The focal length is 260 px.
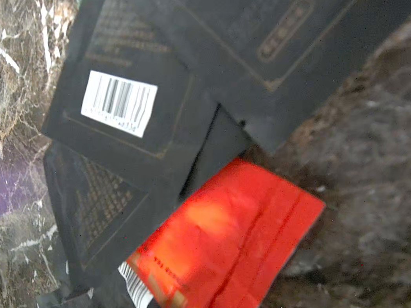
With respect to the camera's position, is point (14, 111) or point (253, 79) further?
point (14, 111)

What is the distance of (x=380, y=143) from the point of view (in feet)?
0.24

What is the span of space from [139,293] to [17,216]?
195 millimetres

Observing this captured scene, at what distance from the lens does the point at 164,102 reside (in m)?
0.09

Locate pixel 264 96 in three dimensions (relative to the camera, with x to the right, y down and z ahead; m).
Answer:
(0.014, -0.013, 0.071)

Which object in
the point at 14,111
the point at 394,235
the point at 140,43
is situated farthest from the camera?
the point at 14,111

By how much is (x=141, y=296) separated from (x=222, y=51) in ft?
0.30

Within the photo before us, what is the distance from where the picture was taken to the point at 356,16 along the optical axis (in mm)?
63

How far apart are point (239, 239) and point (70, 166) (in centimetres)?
7.8

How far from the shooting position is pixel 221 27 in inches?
3.07

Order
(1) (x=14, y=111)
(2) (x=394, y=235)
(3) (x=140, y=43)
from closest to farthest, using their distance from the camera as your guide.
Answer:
(2) (x=394, y=235) < (3) (x=140, y=43) < (1) (x=14, y=111)

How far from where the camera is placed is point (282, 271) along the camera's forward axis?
0.09 meters

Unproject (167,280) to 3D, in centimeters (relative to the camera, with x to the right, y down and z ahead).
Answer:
(-1.4, 4.1, 8.6)

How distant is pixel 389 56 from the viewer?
72 millimetres

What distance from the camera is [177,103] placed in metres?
0.08

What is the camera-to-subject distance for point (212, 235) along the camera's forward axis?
8.2 centimetres

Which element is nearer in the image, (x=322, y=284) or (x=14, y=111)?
(x=322, y=284)

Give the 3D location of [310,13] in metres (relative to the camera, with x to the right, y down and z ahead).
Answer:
(0.023, -0.029, 0.068)

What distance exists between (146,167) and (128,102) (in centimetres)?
2.3

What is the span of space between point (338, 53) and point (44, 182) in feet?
0.66

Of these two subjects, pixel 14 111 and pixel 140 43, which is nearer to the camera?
pixel 140 43

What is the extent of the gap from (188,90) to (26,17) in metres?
0.18

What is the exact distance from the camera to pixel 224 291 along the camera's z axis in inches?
3.09
